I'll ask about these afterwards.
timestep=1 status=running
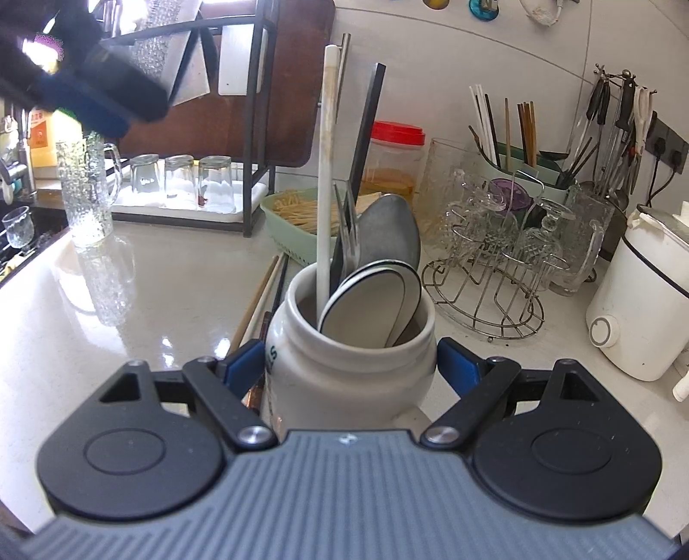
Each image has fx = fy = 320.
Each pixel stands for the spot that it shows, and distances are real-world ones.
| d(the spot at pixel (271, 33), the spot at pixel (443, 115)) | 30.4 cm |
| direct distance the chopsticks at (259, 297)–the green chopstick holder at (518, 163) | 43.7 cm |
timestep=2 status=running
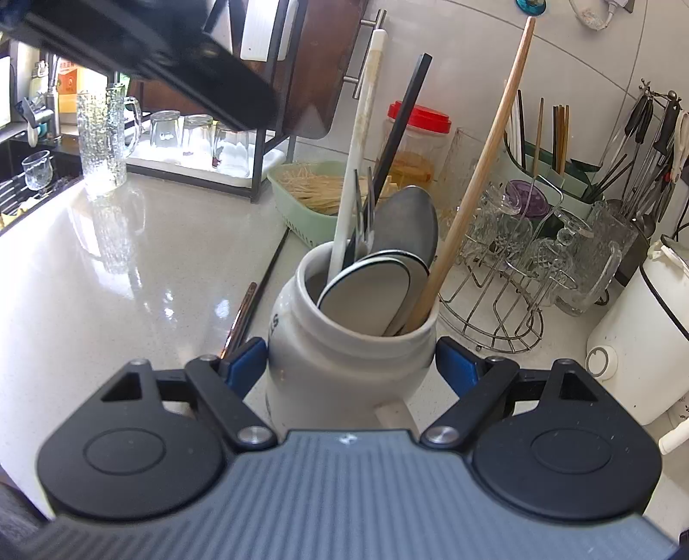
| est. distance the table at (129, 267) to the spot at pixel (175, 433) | 29.8 cm |
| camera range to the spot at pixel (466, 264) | 40.1 cm |
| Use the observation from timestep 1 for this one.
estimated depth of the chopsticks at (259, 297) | 32.1 cm |
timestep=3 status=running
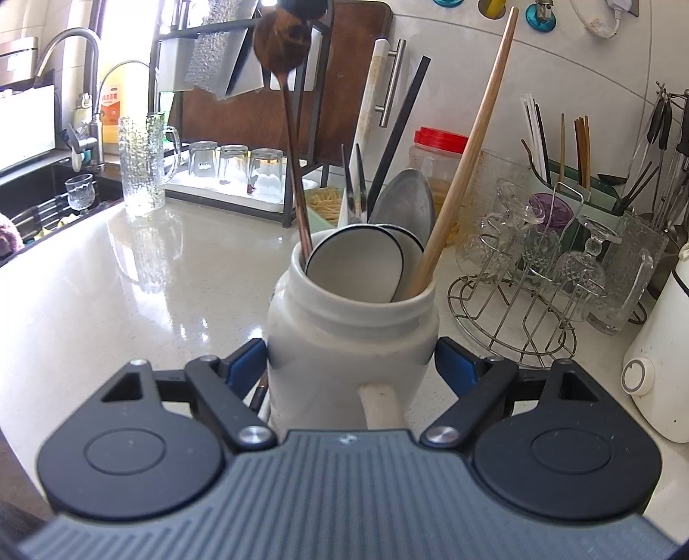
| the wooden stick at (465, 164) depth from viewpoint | 11.5 cm |
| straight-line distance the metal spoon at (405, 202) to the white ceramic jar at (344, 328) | 6.1 cm |
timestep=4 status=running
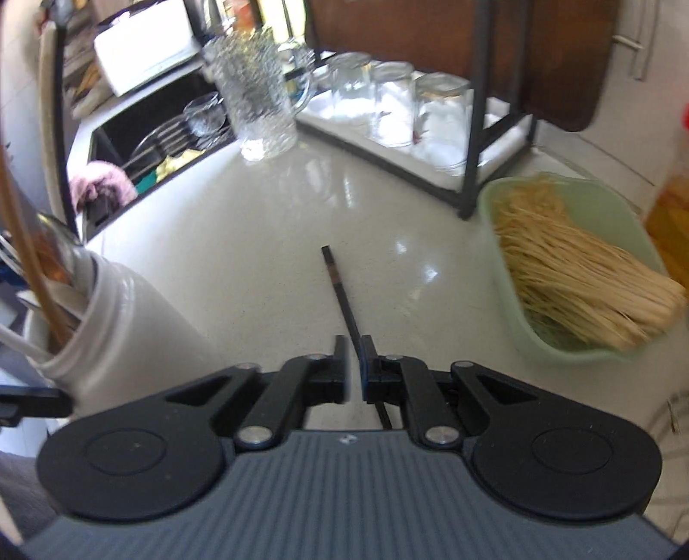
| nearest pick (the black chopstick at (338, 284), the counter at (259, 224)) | The black chopstick |
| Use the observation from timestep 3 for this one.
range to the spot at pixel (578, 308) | 29.2 cm |
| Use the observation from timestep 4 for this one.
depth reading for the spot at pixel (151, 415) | 5.3 cm |
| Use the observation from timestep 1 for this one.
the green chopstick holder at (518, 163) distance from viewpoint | 44.6 cm |
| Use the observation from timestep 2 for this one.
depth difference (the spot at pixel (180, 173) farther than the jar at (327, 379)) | 31.1 cm |
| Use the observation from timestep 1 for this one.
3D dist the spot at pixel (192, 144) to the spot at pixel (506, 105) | 51.0 cm |
